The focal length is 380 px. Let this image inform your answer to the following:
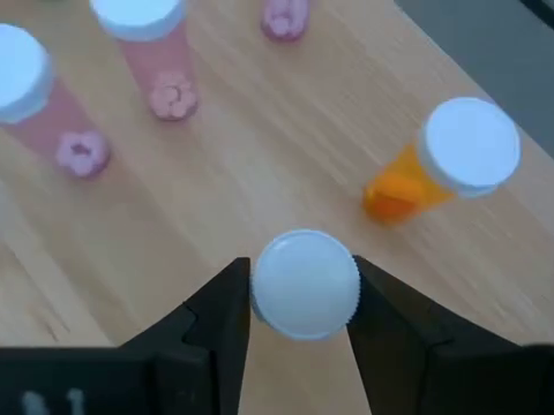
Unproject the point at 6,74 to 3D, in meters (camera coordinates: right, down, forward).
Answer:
(-0.070, -0.034, 0.092)

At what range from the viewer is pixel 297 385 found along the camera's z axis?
0.142 m

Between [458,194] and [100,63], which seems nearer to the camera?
[458,194]

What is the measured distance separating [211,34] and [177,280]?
113 mm

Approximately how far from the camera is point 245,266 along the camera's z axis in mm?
97

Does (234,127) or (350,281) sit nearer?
(350,281)

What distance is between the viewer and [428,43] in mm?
180

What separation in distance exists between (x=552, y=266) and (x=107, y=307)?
185 millimetres

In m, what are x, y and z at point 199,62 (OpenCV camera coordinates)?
(-0.035, -0.066, 0.167)

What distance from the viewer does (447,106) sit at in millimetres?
103

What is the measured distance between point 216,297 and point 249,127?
0.102 metres

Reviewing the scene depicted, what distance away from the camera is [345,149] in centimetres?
16.5

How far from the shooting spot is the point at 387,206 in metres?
0.146

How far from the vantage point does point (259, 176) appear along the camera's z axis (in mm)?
159

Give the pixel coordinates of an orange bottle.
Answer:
(304, 284)

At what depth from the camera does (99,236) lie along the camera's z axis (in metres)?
0.147

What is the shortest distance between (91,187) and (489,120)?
143mm
